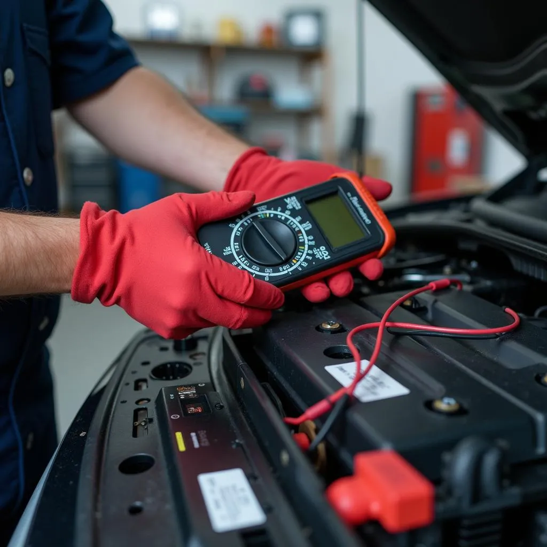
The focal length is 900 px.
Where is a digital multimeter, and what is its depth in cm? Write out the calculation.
Position in the image: (304, 234)
Edges: (207, 250), (386, 219)
Size in the image = √((386 - 207)² + (250 - 219)²) = 182 px
True size ≈ 17.9 cm
Depth = focal length · true size / size in the image = 900 · 17.9 / 182 = 88.5 cm
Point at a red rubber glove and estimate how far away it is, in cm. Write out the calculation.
Position in the image: (169, 267)
Edges: (81, 241), (282, 298)
Size in the image = √((282 - 81)² + (298 - 241)²) = 209 px
True size ≈ 19.2 cm
Depth = focal length · true size / size in the image = 900 · 19.2 / 209 = 82.7 cm
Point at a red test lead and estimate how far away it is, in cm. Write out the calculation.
Position in the image: (377, 344)
Edges: (283, 418), (508, 309)
Size in the image = √((508 - 283)² + (418 - 309)²) = 250 px
True size ≈ 21.5 cm
Depth = focal length · true size / size in the image = 900 · 21.5 / 250 = 77.4 cm
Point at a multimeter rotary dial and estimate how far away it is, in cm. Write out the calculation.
Position in the image: (269, 243)
Edges: (231, 238), (307, 249)
Size in the image = √((307 - 231)² + (249 - 238)²) = 77 px
True size ≈ 7.5 cm
Depth = focal length · true size / size in the image = 900 · 7.5 / 77 = 87.7 cm
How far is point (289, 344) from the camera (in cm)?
78.5
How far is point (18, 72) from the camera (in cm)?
99.0
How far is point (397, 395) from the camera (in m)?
0.69
